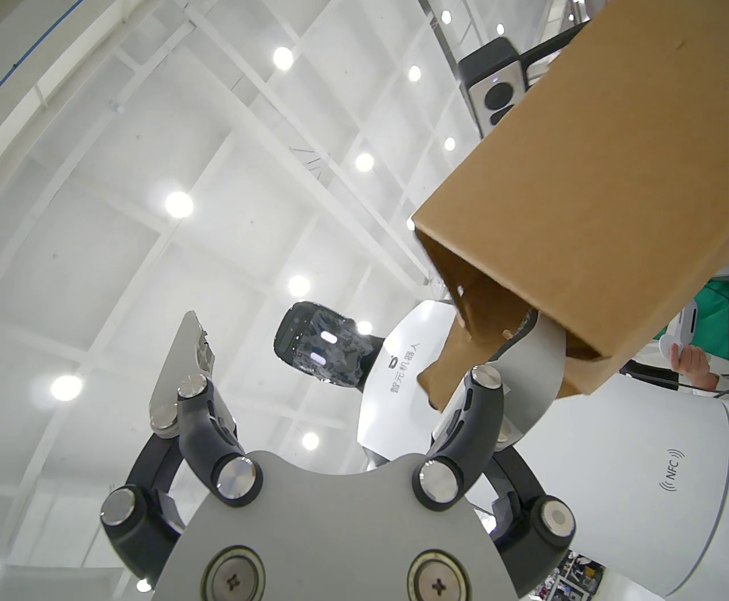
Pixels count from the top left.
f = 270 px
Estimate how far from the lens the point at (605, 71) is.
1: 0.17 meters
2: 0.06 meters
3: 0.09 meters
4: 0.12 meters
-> 3
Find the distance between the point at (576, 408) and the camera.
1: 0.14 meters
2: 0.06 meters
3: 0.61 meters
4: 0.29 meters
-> 4
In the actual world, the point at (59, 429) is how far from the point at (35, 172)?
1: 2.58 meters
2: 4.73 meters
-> 1
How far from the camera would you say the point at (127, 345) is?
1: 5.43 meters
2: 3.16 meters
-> 2
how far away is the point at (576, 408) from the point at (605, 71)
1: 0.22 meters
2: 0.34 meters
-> 2
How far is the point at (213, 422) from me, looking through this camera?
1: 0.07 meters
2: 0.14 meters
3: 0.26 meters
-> 1
